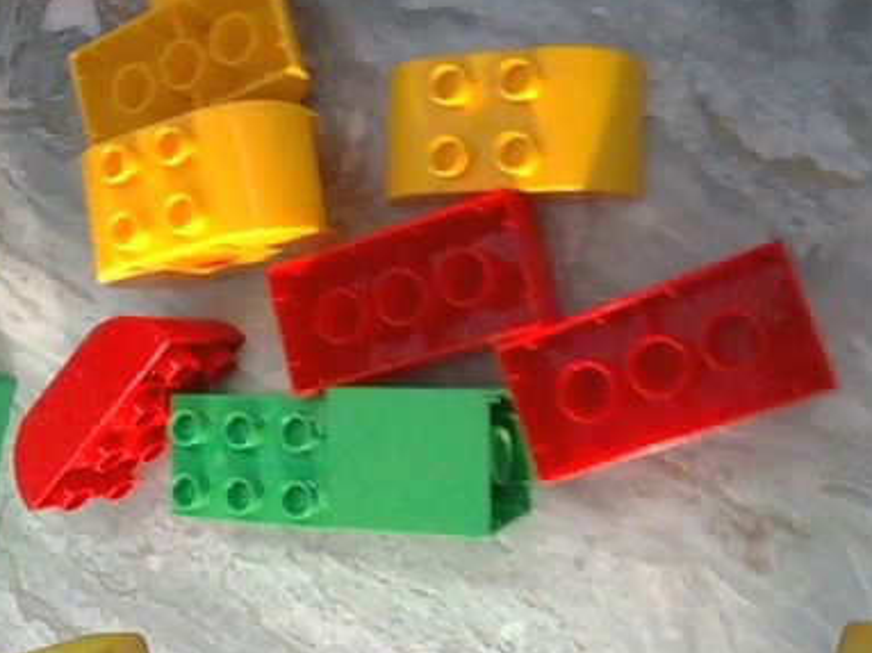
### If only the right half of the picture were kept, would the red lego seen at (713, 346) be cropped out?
No

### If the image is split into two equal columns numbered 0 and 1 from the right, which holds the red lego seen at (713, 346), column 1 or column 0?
Column 0

